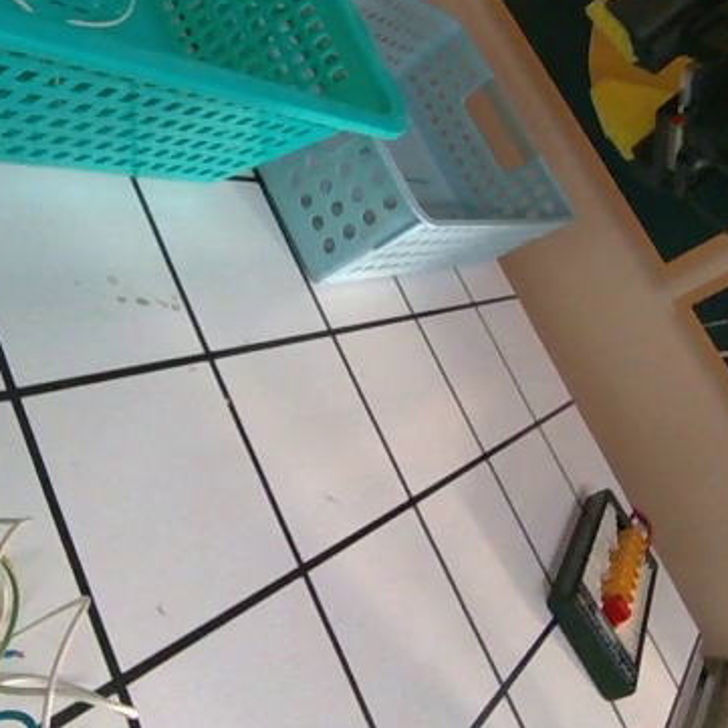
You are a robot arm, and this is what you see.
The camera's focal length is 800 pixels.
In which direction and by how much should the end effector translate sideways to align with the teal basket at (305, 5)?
3.3 centimeters to the left
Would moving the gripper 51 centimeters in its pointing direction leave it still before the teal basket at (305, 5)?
no
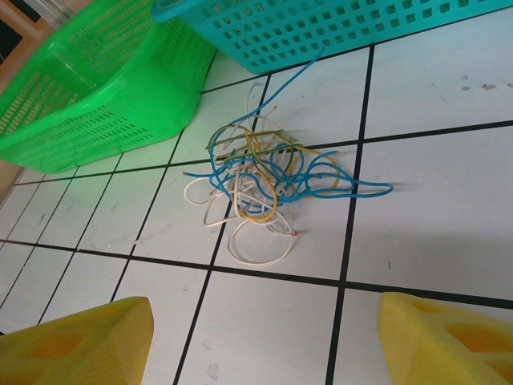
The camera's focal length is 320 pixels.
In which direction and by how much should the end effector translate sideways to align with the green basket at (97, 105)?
13.6 centimeters to the left
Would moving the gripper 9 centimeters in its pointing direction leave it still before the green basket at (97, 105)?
yes
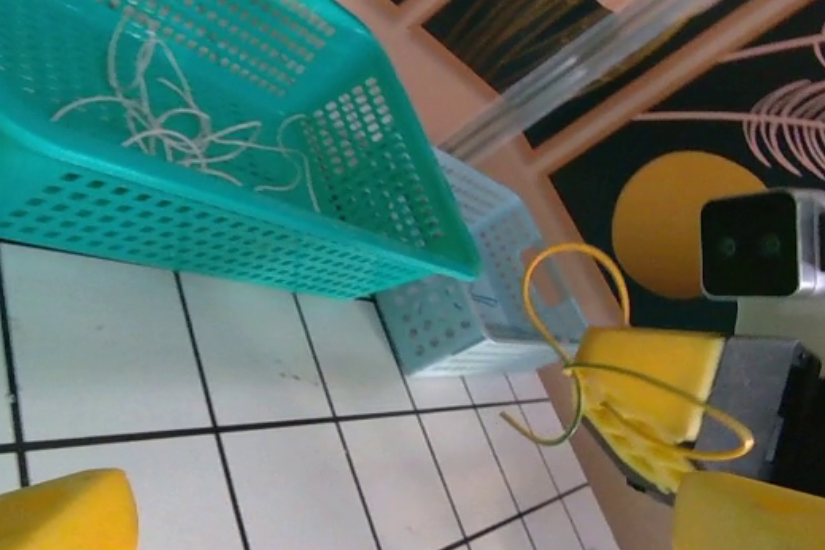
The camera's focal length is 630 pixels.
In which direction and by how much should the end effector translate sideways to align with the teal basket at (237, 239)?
8.4 centimeters to the left
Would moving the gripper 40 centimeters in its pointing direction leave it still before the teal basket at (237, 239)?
no
